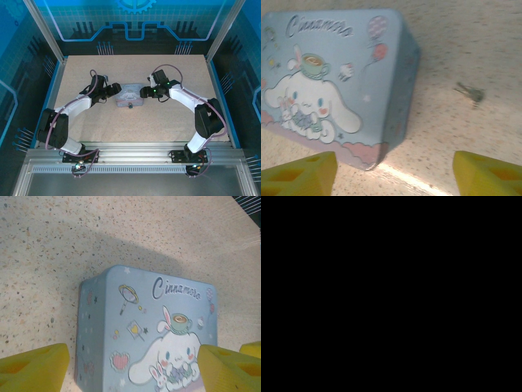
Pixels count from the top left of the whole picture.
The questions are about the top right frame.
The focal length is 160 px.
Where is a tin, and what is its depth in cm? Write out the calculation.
Location: (334, 73)
Edges: (340, 10), (340, 160)
Size in the image = 160 - 10 = 150 px
Physical size ≈ 12.9 cm
Distance from the camera = focal length × physical size / size in the image = 160 × 12.9 / 150 = 13.8 cm
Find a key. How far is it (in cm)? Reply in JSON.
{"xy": [471, 94], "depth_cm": 16.6}
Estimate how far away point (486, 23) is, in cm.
16.1
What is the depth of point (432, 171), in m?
0.180
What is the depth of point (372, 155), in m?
0.124
